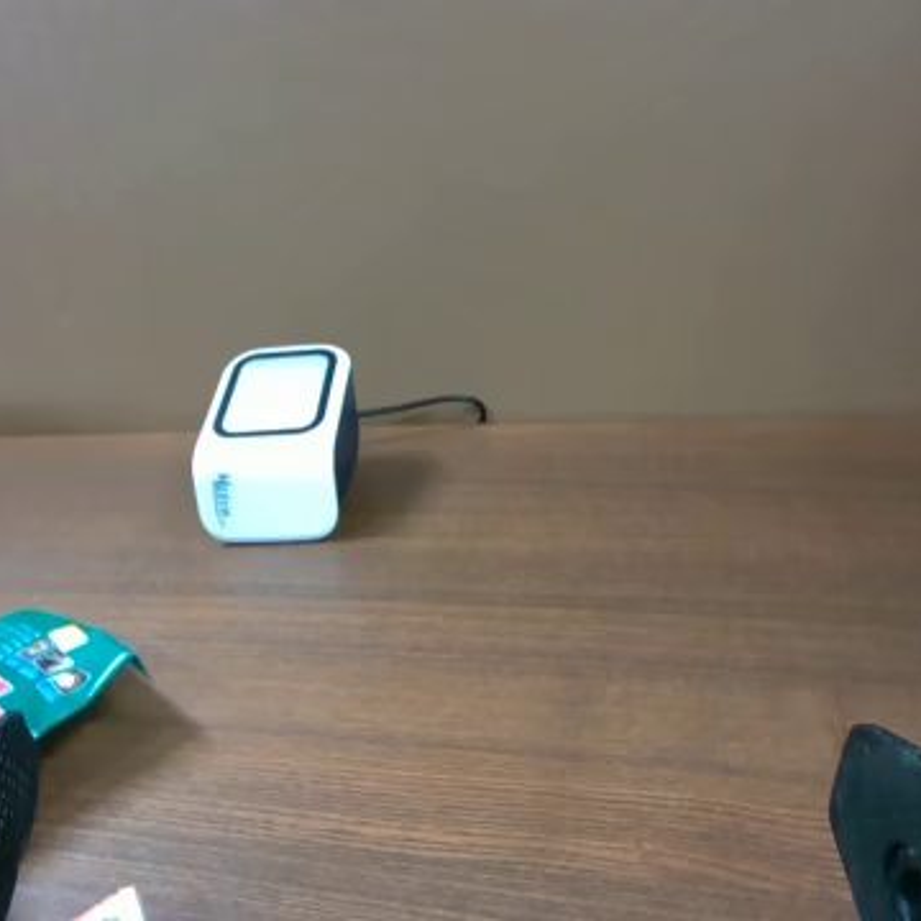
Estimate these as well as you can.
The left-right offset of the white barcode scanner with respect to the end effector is 3.9 in to the left.
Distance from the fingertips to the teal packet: 13.2 in.
